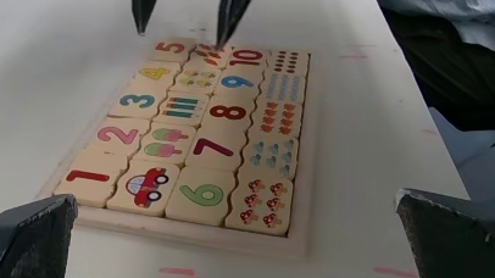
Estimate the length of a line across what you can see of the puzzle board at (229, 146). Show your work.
Real span ≈ 12.7 cm
Opposite edges: (87, 130), (314, 157)
Apparent span = sqrt((314 - 87)^2 + (157 - 130)^2) = 229 px
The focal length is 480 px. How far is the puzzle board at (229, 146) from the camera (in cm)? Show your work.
Depth = focal length * real span / apparent span = 480 * 12.7 / 229 = 26.6 cm
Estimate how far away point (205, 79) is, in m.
0.317
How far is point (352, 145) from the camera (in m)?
0.263
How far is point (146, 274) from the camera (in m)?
0.195
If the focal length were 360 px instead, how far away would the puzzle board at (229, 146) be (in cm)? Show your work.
Depth = focal length * real span / apparent span = 360 * 12.7 / 229 = 20.0 cm
